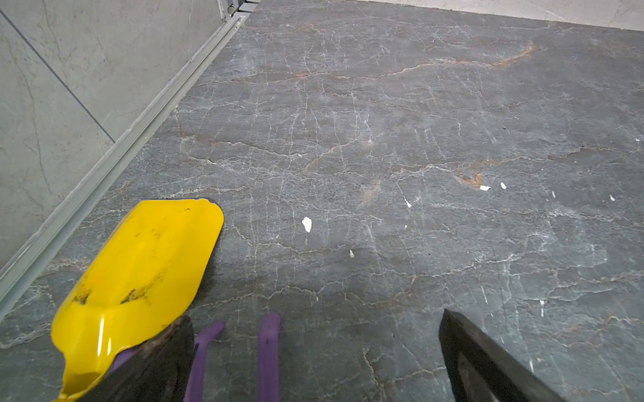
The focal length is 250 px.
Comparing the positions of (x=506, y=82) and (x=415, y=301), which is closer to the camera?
(x=415, y=301)

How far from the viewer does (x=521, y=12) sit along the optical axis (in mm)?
328

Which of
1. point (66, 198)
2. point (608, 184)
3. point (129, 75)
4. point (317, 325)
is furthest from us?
point (129, 75)

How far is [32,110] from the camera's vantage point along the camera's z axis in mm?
196

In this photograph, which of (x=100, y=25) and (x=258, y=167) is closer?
(x=258, y=167)

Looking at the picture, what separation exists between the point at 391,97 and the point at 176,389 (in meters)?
0.24

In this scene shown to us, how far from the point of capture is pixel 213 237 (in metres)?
0.16

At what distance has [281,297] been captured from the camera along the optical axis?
0.14 meters

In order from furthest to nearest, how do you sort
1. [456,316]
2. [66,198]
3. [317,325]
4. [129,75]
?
1. [129,75]
2. [66,198]
3. [317,325]
4. [456,316]

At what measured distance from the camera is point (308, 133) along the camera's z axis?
0.21m

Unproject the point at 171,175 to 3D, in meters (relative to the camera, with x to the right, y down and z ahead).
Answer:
(-0.113, -0.018, 0.187)

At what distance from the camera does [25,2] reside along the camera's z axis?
0.18m

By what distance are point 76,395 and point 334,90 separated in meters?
0.24

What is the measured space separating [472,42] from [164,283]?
363mm

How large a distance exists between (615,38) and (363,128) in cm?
33.8

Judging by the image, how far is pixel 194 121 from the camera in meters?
0.22

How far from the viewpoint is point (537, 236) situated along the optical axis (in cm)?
16.3

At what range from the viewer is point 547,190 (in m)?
0.18

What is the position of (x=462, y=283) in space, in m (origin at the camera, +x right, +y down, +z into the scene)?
(0.081, 0.044, 0.148)

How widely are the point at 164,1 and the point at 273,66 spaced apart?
168 millimetres

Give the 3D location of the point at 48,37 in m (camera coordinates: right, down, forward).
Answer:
(-0.222, -0.123, 0.196)

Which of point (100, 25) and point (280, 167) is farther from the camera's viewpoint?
point (100, 25)

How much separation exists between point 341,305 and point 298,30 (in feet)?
0.97
